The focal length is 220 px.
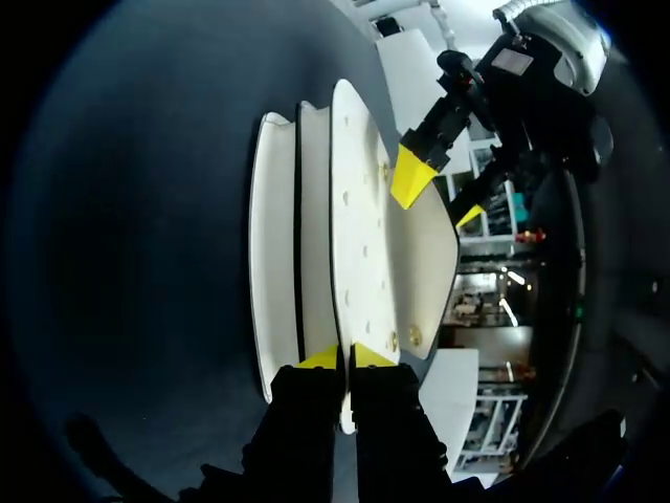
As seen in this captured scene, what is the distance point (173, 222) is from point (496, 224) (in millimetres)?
2636

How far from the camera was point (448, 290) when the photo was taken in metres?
0.161

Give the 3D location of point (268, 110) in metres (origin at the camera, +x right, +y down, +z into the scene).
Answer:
(-0.059, -0.114, 0.134)

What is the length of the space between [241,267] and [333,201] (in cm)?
6.8

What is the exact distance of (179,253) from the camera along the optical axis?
87mm

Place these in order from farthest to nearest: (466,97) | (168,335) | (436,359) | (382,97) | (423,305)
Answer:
(436,359)
(382,97)
(423,305)
(466,97)
(168,335)

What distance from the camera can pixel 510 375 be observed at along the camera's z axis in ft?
6.861

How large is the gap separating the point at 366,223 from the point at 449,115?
0.296 ft

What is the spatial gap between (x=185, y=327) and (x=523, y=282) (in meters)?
3.866

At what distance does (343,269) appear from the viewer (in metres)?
0.101

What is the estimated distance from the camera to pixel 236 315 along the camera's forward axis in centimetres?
11.3

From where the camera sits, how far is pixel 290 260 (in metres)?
0.117

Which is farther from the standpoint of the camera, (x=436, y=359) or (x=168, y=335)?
(x=436, y=359)

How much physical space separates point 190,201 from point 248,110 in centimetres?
8.0

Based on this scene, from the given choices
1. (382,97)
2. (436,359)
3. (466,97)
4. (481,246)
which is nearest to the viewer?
(466,97)

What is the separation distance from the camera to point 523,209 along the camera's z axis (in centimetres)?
183.0

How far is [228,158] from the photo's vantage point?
4.34 inches

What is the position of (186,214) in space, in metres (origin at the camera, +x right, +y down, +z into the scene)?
(-0.081, -0.024, 0.090)

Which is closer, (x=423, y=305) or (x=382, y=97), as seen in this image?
(x=423, y=305)

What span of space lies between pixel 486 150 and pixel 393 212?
2.804 m

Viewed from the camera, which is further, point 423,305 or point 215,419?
point 423,305

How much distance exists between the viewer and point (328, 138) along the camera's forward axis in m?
0.106

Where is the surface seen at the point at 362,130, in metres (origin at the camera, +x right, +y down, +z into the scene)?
(0.012, -0.090, 0.135)
